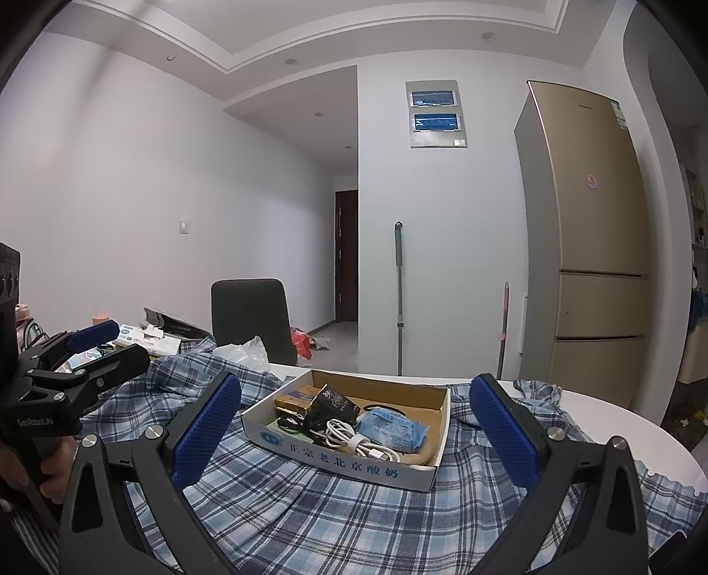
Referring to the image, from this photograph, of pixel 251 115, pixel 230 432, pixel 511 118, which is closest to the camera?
pixel 230 432

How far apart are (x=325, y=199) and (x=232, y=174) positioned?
2.02m

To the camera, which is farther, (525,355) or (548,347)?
(525,355)

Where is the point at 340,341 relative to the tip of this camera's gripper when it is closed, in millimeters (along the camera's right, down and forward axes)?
(-156, 552, 3303)

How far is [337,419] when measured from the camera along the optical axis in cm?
33.5

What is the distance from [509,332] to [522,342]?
0.334 feet

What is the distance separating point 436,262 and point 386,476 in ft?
4.25

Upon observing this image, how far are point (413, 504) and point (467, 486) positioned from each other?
0.198 feet

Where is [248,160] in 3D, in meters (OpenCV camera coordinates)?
(-1.012, -1.318, 2.282)

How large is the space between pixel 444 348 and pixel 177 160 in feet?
7.24

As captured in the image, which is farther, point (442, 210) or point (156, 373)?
point (442, 210)

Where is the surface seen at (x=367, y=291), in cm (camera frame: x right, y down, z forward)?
(8.2, -2.1, 154.4)

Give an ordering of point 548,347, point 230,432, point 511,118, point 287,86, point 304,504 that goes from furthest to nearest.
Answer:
1. point 287,86
2. point 511,118
3. point 548,347
4. point 230,432
5. point 304,504

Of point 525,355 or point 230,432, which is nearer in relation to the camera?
point 230,432

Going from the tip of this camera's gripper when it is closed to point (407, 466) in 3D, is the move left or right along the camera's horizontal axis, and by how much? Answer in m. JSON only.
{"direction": "right", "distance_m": 0.052}

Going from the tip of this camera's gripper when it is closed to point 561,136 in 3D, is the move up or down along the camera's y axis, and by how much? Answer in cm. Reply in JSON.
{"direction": "up", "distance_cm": 66.1}

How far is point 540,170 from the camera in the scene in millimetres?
870

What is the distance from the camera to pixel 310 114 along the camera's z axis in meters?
2.19

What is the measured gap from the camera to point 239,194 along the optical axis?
223.8 centimetres

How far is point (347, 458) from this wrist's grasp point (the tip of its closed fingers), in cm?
17.4

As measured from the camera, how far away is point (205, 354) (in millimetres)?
451

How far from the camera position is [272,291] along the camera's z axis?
1.19m

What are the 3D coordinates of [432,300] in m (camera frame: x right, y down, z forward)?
(0.433, 0.030, 1.426)

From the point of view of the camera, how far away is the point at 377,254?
59.39 inches

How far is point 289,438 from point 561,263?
39.81 inches

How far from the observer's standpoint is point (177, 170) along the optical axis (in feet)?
5.02

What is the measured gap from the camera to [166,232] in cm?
153.1
